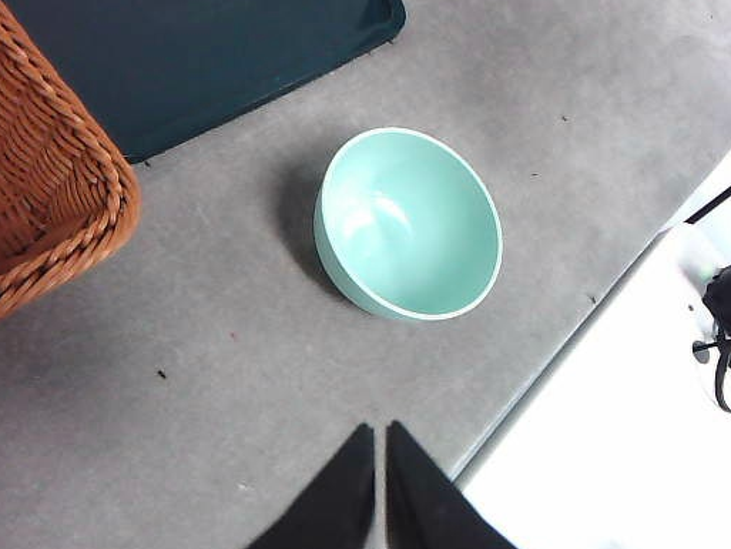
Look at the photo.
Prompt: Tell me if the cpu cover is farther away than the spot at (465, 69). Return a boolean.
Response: No cpu cover in view.

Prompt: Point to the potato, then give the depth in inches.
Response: Not found.

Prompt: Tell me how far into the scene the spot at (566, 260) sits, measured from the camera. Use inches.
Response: 19.4 in.

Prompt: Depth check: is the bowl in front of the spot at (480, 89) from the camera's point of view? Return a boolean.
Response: True

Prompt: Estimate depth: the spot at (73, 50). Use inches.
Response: 14.9 in.

